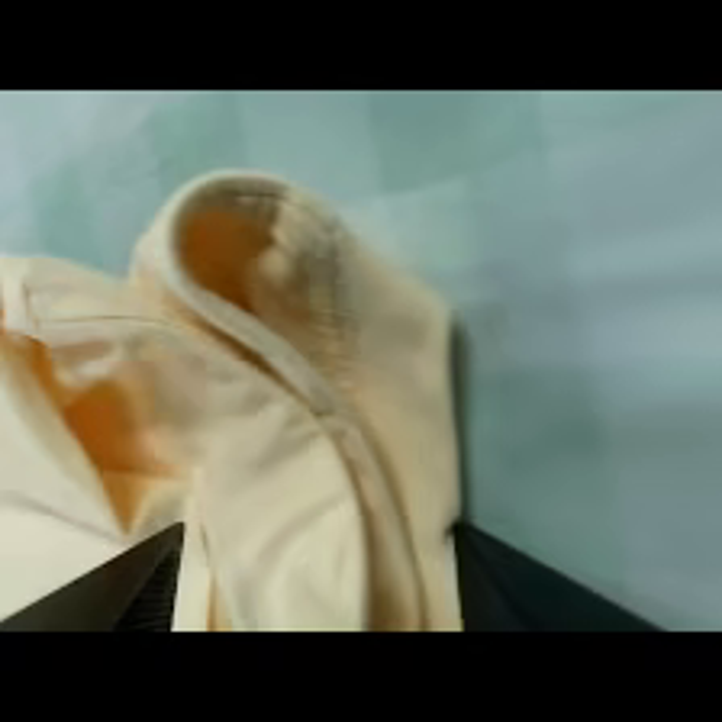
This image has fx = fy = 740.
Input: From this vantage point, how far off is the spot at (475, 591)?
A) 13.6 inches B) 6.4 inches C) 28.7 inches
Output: B
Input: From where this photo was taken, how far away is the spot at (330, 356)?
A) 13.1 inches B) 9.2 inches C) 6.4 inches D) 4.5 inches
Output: C
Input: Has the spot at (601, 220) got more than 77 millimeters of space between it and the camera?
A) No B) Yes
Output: B
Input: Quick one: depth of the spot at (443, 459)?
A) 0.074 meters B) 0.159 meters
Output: B
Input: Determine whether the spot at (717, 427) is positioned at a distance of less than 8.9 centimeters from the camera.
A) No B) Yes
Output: A
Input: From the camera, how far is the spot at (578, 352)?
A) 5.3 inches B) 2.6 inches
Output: A
